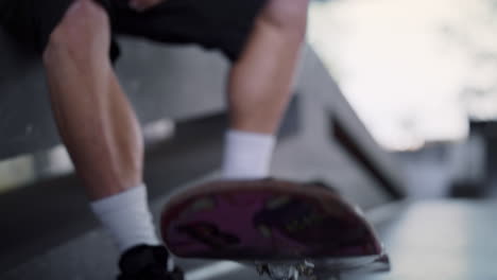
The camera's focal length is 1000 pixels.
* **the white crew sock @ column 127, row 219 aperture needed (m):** 0.10
